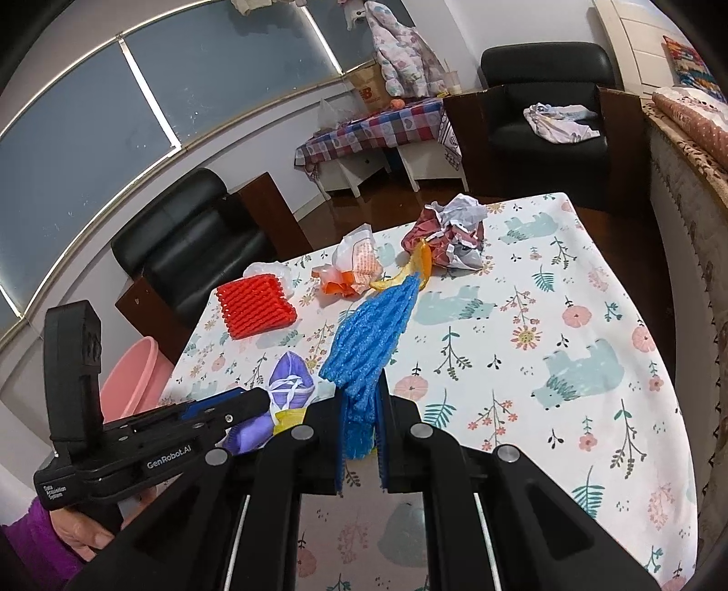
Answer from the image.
Comparing pixel <310, 143> and pixel <223, 202>, the more distant object is pixel <310, 143>.
The camera sees pixel <433, 167> at a depth of 4.7 ft.
Straight-line distance, pixel <223, 202> to pixel <195, 179>: 1.3 ft.
The z-distance from the camera to pixel <195, 179> is 4.5 ft.
The real-world distance between pixel <339, 192> and pixel <302, 225> is approximately 1.5 ft.
Pixel <339, 192> appears at a camera distance of 7.2 ft.
